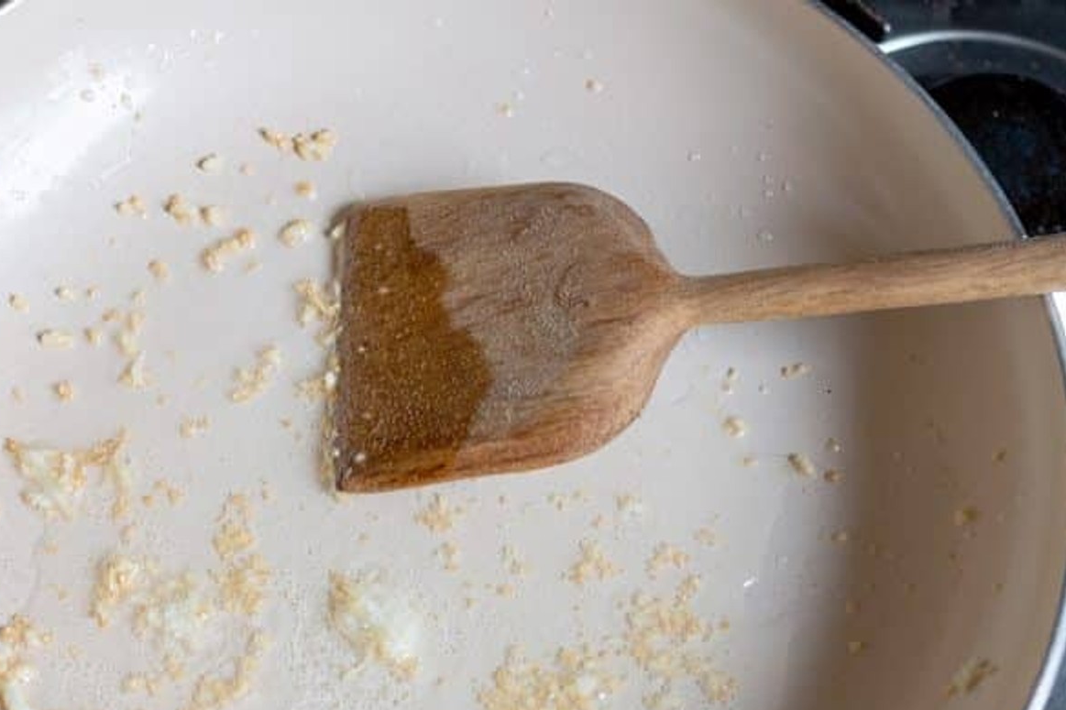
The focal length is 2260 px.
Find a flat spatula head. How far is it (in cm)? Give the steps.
Pixel: (492, 332)
Endpoints: (335, 404), (663, 257)
Size in pixels = sqrt((663 - 335)**2 + (404 - 257)**2) = 359 px
Actual size ~ 7.9 cm
Depth = focal length * actual size / size in pixels = 2260 * 7.9 / 359 = 49.7 cm
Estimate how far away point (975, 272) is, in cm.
47.3
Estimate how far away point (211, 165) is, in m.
0.528
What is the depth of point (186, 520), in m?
0.501
